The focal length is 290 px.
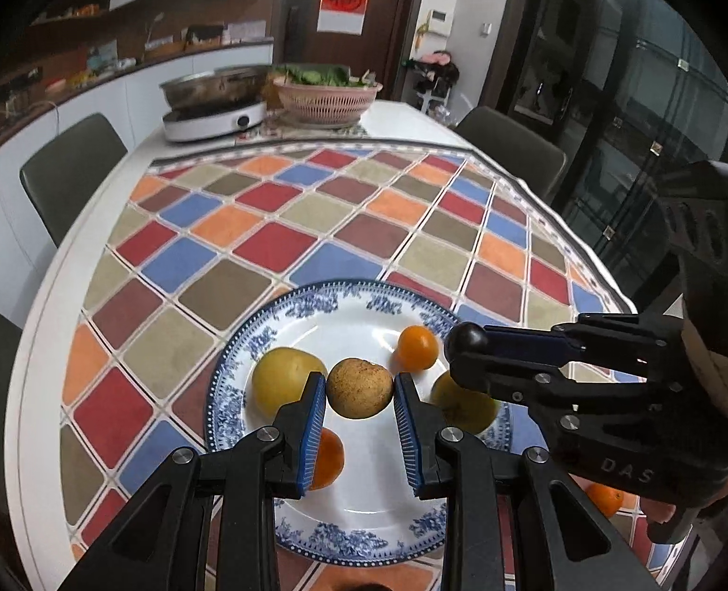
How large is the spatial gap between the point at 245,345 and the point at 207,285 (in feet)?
0.28

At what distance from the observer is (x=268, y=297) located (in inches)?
9.51

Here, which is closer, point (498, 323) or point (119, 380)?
point (119, 380)

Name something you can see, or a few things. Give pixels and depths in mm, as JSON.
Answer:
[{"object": "pan", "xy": [214, 89], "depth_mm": 397}, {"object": "green fruit", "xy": [461, 411], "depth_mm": 160}, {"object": "yellow fruit", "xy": [281, 378], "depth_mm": 150}, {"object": "blue-and-white plate", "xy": [288, 326], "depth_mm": 215}, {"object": "brown speckled pear", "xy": [359, 387], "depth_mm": 108}, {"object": "pink basket", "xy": [328, 99], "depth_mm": 474}]

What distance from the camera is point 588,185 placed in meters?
1.02

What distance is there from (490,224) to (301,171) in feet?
0.95

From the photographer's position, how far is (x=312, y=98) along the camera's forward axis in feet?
1.54

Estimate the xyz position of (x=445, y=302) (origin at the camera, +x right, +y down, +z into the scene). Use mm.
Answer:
(78, 6, 268)

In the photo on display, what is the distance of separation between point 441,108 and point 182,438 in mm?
2151

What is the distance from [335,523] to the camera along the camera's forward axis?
13.0 cm

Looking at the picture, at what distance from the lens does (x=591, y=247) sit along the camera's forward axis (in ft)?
3.53

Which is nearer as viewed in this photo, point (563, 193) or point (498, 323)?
point (498, 323)

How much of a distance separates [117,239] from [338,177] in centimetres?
32.5

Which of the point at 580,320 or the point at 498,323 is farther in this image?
the point at 498,323

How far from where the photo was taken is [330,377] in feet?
0.38

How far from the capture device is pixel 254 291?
9.59 inches

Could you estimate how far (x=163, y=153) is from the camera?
436mm

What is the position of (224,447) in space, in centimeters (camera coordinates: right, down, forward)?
(-8.6, 9.4, 14.6)
